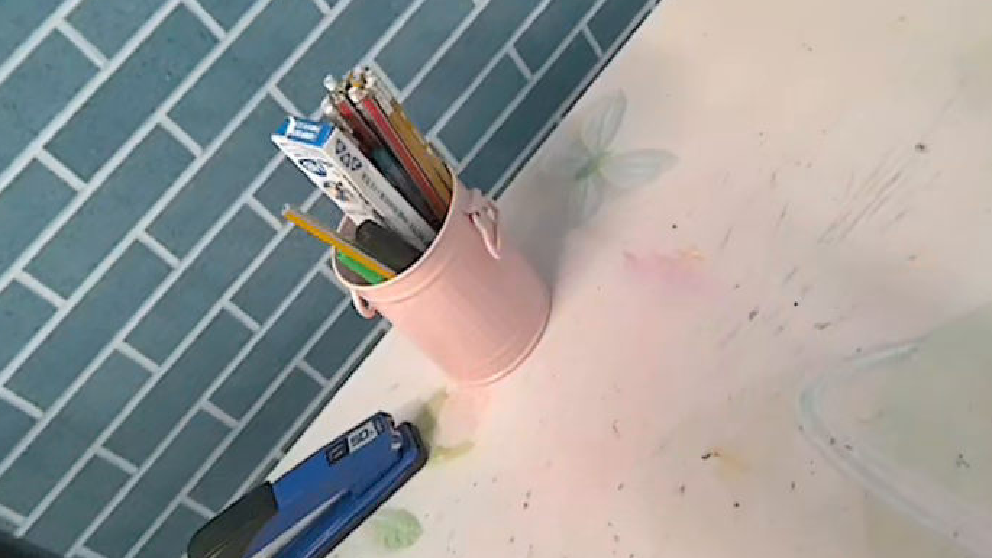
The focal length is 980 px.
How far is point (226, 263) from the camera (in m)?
0.69
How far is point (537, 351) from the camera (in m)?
0.64
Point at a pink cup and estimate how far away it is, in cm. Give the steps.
Location: (472, 303)
Edges: (400, 332), (517, 254)
Span in the image = sqrt((517 - 400)^2 + (332 - 254)^2) = 141 px
Physical span ≈ 8.5 cm
Depth = focal length * physical span / span in the image = 980 * 8.5 / 141 = 59.1 cm
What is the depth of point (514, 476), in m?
0.59
